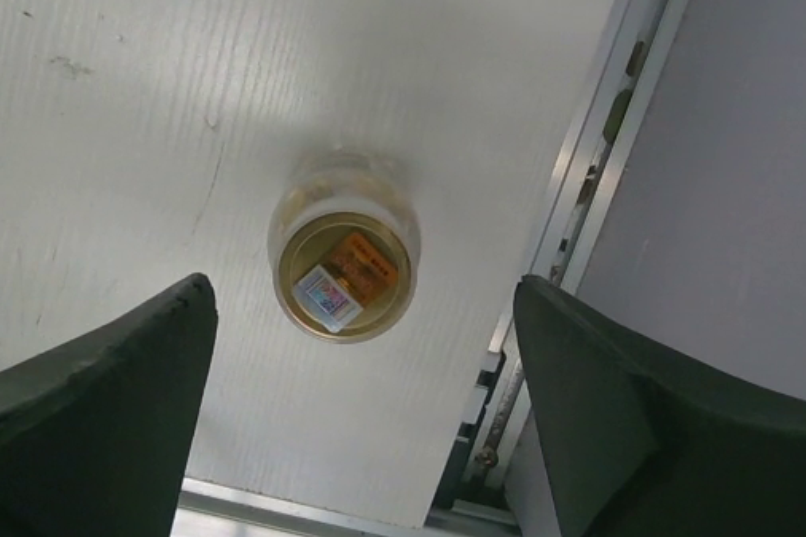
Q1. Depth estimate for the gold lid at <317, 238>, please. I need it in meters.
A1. ~0.166 meters

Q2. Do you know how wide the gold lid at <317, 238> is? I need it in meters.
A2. ~0.037 meters

